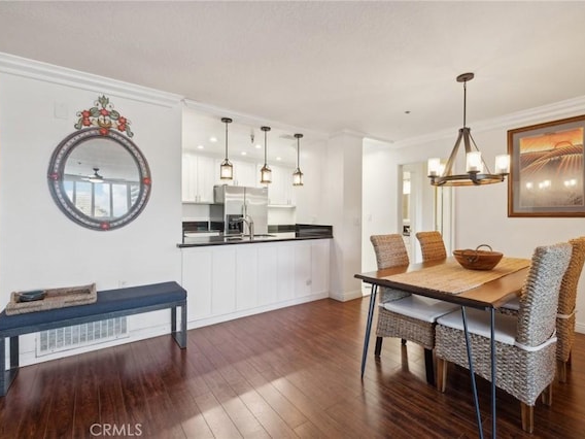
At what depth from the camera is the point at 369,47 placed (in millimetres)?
2118

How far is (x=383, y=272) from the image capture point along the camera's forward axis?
2.39 metres

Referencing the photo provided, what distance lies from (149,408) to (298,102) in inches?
117

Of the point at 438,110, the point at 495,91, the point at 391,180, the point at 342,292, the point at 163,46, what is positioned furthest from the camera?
the point at 391,180

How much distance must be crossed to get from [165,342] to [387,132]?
12.8ft

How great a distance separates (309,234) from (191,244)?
2.05 metres

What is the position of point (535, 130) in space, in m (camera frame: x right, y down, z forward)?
(2.81, -1.04, 3.42)

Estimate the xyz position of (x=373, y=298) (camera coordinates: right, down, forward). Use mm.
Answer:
(633, 618, 2292)

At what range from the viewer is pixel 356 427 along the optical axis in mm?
1704

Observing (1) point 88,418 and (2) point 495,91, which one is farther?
(2) point 495,91

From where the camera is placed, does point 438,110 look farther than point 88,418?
Yes

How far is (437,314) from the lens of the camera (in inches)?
84.1

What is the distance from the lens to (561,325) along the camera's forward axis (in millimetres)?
2182

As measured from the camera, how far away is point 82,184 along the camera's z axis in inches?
102

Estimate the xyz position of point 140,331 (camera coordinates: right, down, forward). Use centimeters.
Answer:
(-150, 110, 284)

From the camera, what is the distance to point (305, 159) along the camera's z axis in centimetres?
495

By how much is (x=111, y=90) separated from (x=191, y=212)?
3307mm

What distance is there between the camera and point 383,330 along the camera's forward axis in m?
2.47

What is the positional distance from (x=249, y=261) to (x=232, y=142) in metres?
2.31

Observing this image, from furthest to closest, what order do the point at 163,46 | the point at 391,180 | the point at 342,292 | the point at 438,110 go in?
the point at 391,180, the point at 342,292, the point at 438,110, the point at 163,46

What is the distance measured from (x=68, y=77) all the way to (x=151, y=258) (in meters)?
1.75

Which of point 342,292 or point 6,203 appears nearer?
point 6,203

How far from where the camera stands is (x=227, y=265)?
133 inches
